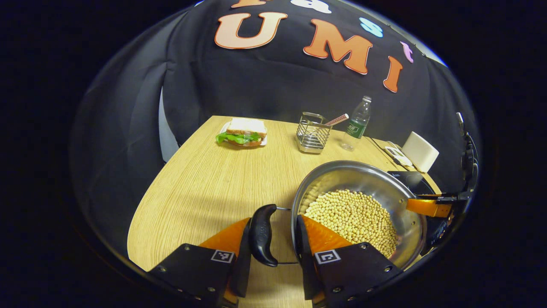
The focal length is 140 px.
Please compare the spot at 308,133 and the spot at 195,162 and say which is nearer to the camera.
Looks like the spot at 195,162.
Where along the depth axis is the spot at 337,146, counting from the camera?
Around 0.47 m.
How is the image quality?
The scene is well lit and fairly clear, with strong fisheye distortion and dark edges.
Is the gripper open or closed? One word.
Open
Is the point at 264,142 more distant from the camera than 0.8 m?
no
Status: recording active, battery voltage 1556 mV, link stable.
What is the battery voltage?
1556 mV
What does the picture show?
A fisheye view of a gripper at a wooden table with a metal pot of round beige beans, a sandwich, a wire basket and a bottle, in front of a black cloth with colourful letters.
